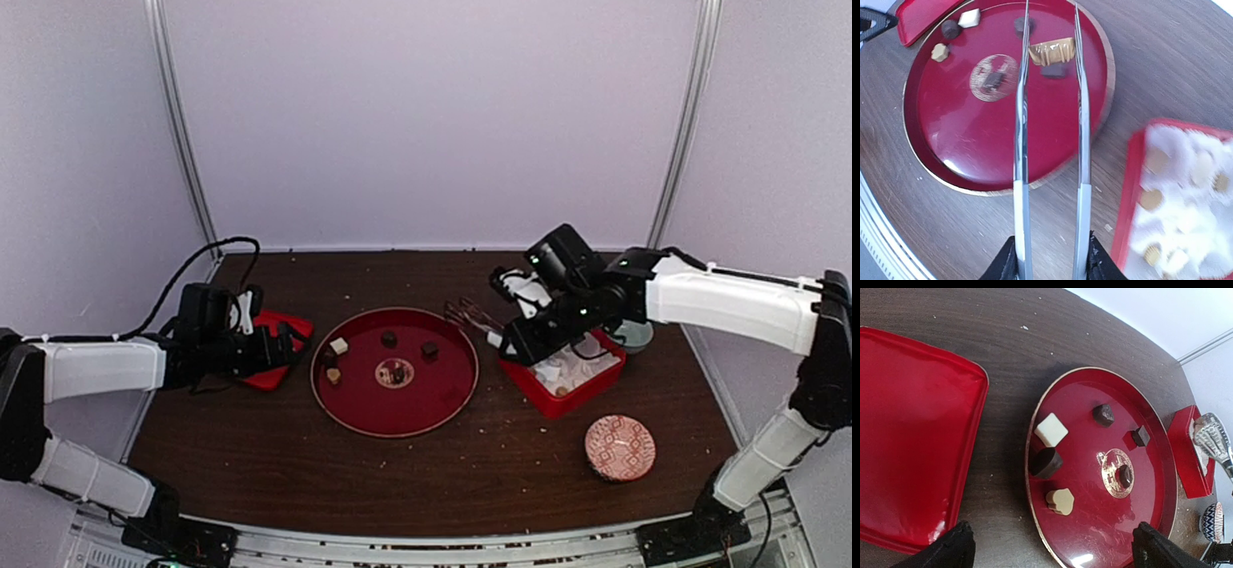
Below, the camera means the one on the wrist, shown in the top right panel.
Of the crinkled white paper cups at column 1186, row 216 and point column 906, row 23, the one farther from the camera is point column 906, row 23.
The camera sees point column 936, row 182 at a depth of 245mm.
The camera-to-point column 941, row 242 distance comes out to 232mm.
